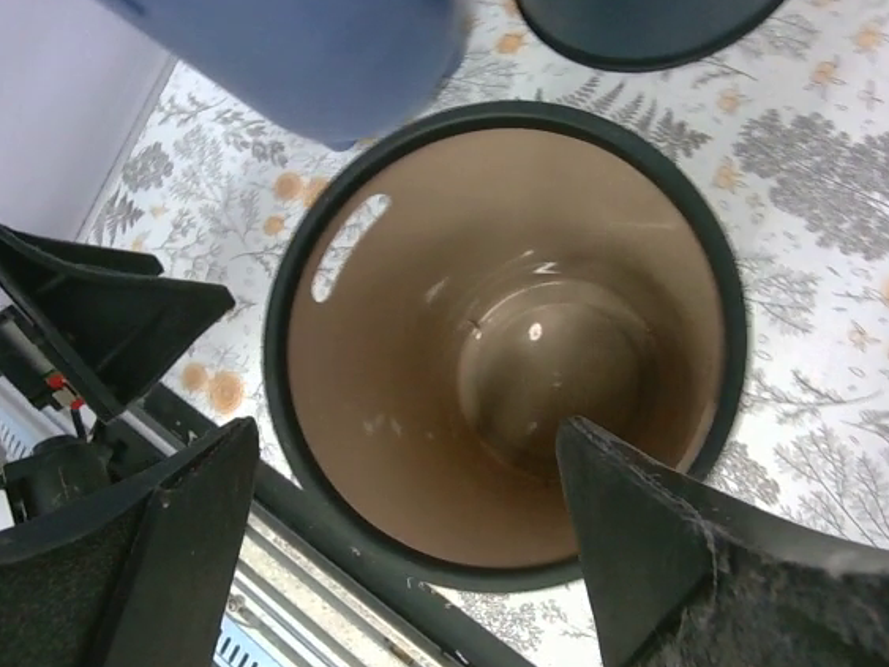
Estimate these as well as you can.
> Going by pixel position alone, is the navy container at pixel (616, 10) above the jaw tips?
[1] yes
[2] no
[1]
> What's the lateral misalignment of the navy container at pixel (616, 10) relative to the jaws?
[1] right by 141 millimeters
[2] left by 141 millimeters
[1]
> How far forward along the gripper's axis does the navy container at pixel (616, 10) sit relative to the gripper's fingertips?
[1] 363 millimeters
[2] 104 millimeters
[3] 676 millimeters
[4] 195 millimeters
[1]
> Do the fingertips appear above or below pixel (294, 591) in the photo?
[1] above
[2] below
[1]
